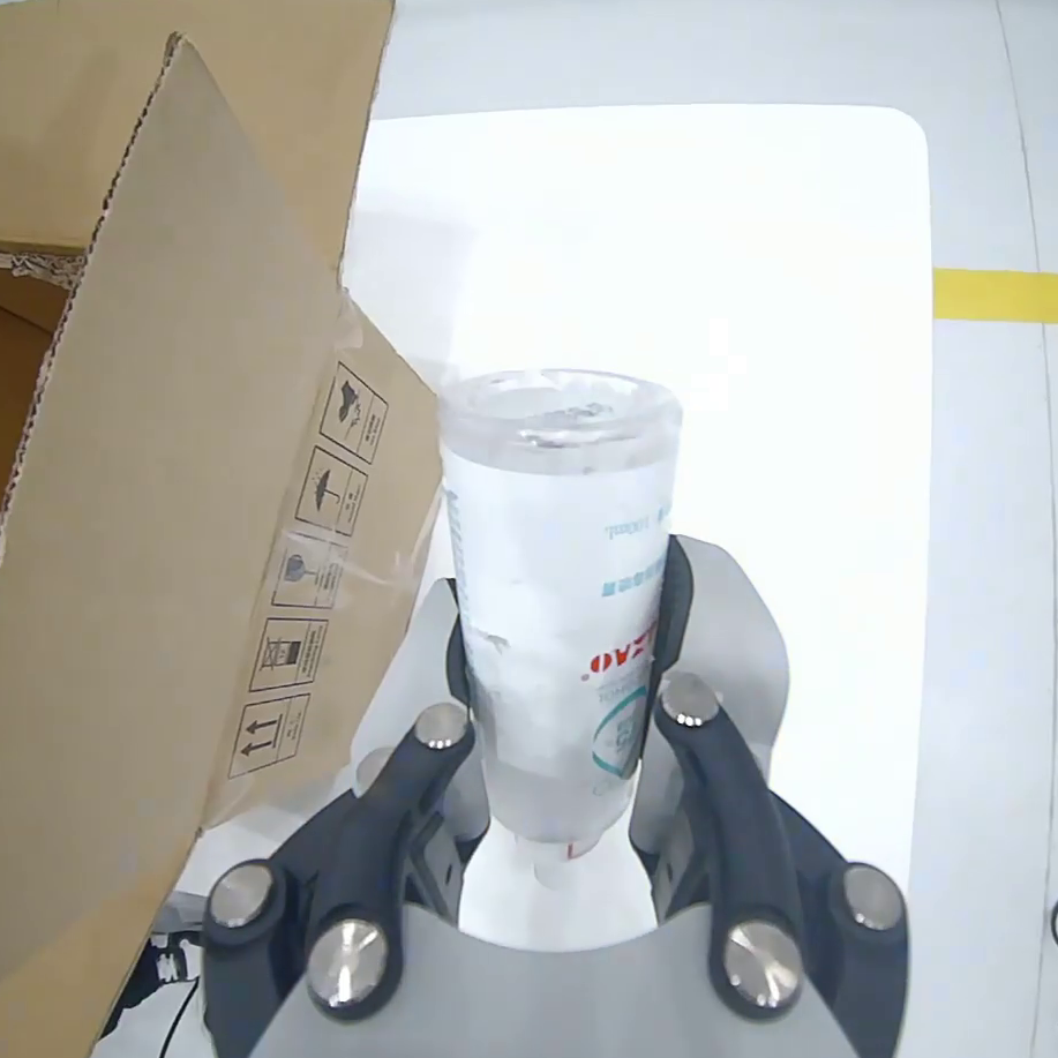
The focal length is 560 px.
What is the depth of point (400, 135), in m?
0.422
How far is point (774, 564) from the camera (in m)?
0.361
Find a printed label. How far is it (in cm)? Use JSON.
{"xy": [554, 525], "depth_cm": 8.3}
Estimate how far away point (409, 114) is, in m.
1.180
